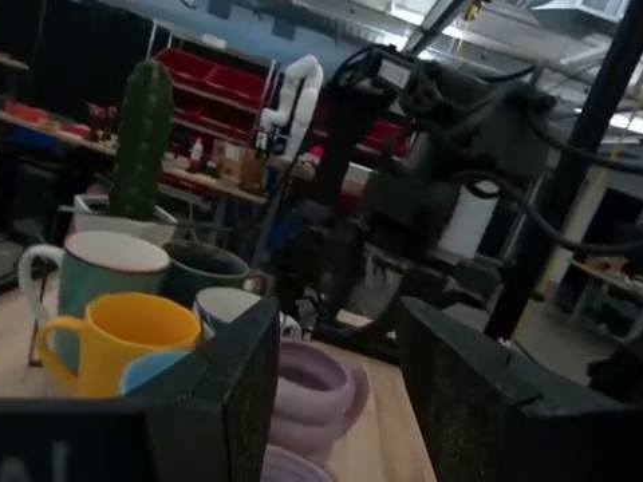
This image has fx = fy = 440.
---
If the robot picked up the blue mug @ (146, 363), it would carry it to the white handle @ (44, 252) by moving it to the left in the frame.
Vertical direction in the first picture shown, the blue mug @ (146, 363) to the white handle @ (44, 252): up.
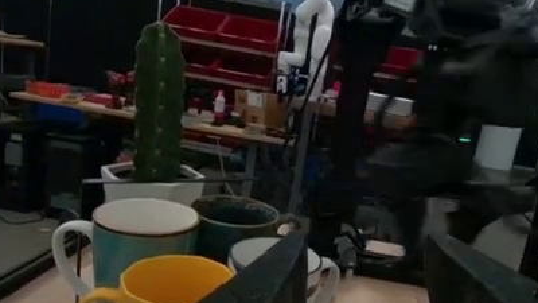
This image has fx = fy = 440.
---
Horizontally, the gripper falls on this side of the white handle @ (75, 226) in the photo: right
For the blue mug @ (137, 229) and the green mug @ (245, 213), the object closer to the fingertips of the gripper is the blue mug.
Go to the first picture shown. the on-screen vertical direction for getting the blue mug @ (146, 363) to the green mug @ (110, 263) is up
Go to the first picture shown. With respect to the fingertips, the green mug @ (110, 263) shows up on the left side of the frame.
